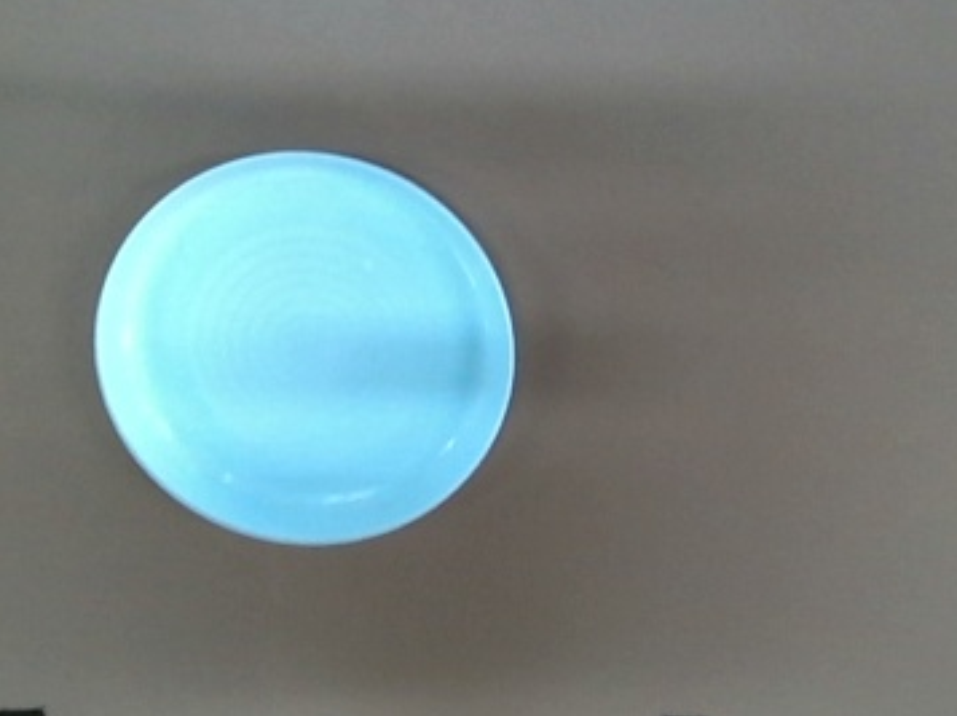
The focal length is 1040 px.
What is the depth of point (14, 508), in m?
0.506
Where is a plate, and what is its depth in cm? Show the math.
Position in the image: (304, 336)
Opposite edges: (95, 347), (513, 347)
Size in pixels = 513 − 95 = 418 px
Actual size ≈ 18.8 cm
Depth = focal length × actual size / size in pixels = 1040 × 18.8 / 418 = 46.8 cm
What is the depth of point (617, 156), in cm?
44.3
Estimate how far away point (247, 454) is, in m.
0.491
